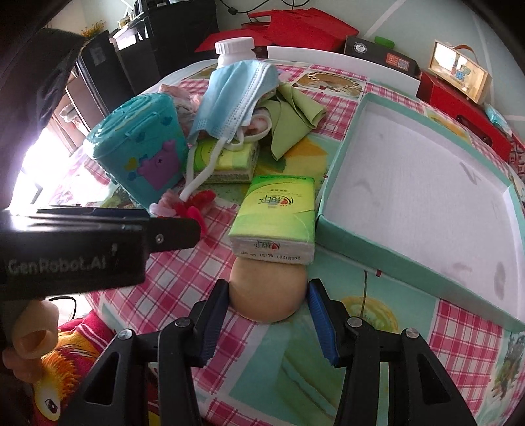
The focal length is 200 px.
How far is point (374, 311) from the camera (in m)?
0.110
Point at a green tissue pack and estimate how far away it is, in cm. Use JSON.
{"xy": [276, 216], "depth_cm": 11.0}
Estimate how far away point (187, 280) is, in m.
0.130
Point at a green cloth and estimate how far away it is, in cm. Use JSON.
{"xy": [292, 121], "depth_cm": 17.8}
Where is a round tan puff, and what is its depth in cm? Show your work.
Pixel: (267, 291)
Endpoints: (229, 287), (304, 296)
Span in pixels = √((304 - 229)² + (296 - 287)²) = 76 px
Actual span ≈ 4.4 cm
Depth = focal length · actual span / span in pixels = 200 · 4.4 / 76 = 11.6 cm
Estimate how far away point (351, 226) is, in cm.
13.8
